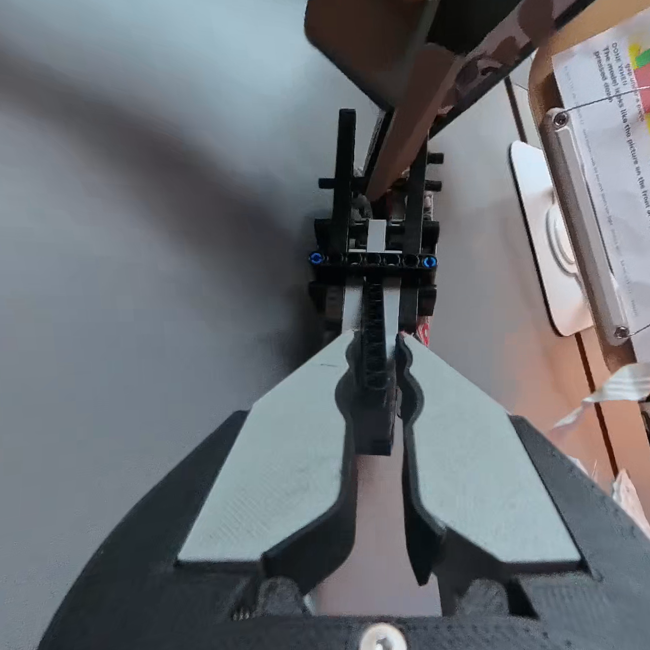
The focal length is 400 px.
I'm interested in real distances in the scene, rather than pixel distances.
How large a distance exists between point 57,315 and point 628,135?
1.381 ft

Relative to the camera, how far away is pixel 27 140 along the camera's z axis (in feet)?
0.57

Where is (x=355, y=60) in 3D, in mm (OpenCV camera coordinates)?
(14, -100, 169)

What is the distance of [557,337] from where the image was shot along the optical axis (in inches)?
16.39

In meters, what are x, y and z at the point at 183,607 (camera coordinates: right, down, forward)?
(-0.020, 0.041, 0.056)

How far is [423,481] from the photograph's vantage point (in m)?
0.07

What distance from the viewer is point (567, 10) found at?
0.715ft

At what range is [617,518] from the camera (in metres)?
0.06

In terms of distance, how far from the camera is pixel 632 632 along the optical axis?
44 millimetres

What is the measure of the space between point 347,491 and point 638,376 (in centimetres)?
22.9

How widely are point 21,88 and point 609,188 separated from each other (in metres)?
0.39

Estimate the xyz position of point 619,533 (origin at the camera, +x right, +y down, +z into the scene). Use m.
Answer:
(0.050, 0.036, 0.058)

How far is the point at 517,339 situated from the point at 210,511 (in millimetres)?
355

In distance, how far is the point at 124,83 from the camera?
0.20 metres

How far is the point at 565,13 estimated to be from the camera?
0.719ft

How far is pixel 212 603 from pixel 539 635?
0.149ft

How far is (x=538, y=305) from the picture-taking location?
1.320 feet

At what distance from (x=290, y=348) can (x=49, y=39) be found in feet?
0.51
